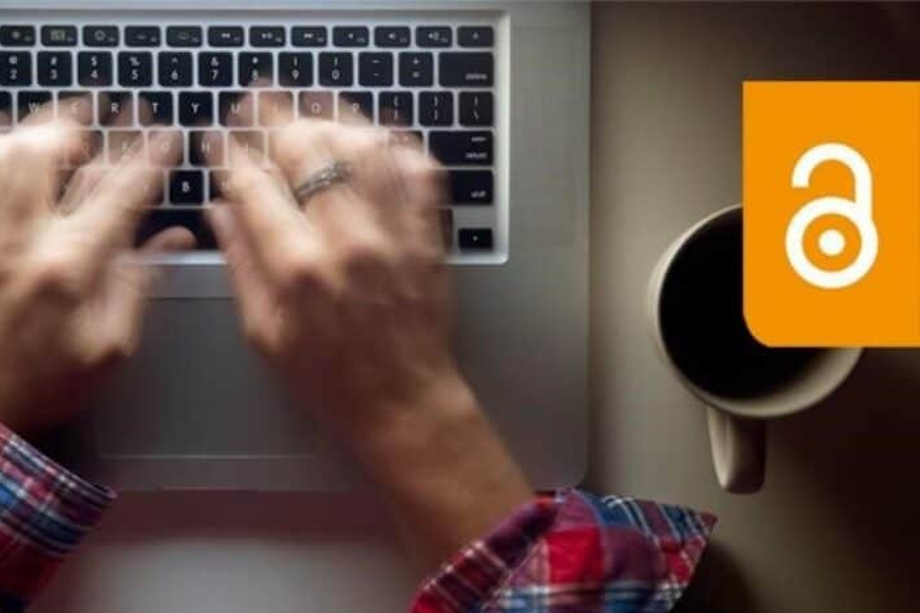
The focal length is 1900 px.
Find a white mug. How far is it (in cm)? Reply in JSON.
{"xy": [752, 403], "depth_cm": 83.1}
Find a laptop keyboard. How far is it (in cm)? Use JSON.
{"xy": [218, 96], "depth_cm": 88.3}
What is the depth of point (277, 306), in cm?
85.8
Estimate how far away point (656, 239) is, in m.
0.898
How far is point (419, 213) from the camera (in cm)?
87.0
